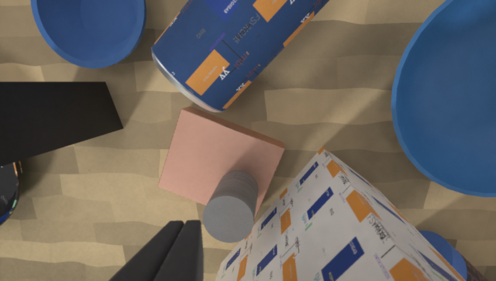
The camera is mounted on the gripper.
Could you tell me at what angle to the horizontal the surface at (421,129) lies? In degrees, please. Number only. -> 36
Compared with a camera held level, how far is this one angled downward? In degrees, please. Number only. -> 76
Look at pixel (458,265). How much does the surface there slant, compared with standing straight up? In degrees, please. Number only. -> 39
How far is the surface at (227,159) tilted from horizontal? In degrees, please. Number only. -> 0
